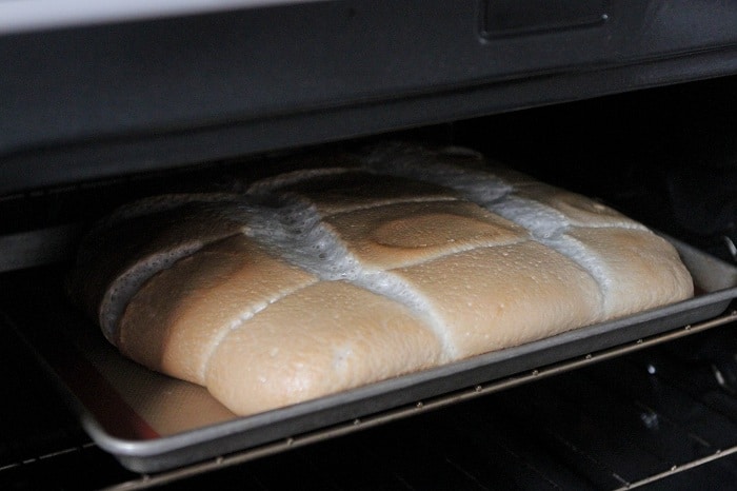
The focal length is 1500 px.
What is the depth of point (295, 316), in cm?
90.7
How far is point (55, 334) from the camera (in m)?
1.01
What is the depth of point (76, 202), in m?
1.11
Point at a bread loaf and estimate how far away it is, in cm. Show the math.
Location: (360, 275)
Endpoints: (74, 296), (672, 250)
Size in the image = √((672 - 74)² + (296 - 250)²) = 600 px
Real size ≈ 39.0 cm
Depth = focal length · real size / size in the image = 1500 · 39.0 / 600 = 97.5 cm
